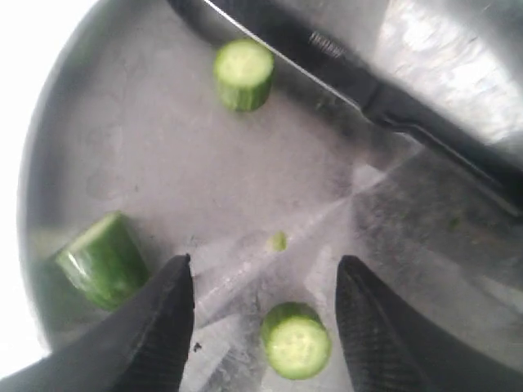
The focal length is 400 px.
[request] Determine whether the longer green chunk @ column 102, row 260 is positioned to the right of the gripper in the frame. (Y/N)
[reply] N
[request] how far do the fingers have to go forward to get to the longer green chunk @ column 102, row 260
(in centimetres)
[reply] Approx. 1.5 centimetres
